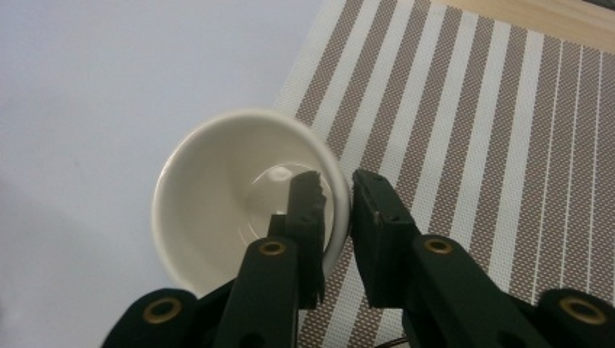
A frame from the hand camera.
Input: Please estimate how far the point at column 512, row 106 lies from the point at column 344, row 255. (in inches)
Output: 5.6 inches
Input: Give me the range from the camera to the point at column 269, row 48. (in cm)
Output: 20.7 centimeters
